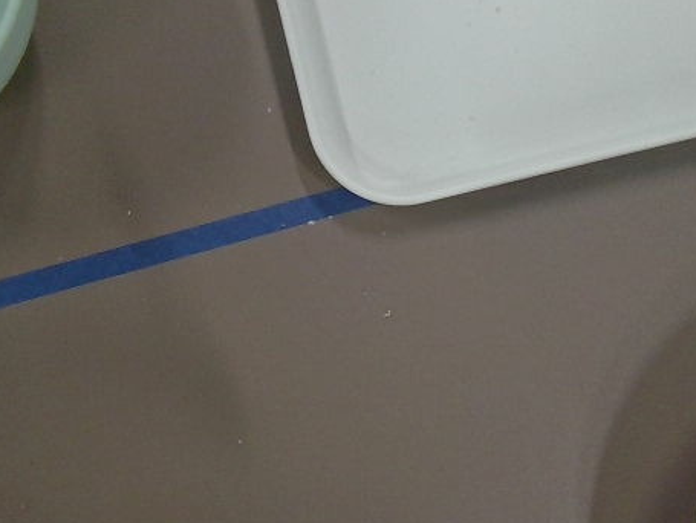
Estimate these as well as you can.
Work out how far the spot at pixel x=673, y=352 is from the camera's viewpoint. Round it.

Approximately 0.28 m.

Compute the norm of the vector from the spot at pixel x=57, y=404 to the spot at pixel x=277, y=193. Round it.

0.11 m or so.

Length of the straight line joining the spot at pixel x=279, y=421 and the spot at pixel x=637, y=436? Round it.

Roughly 0.14 m in a straight line.

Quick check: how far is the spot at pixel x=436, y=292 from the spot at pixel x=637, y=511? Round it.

Just about 0.11 m.

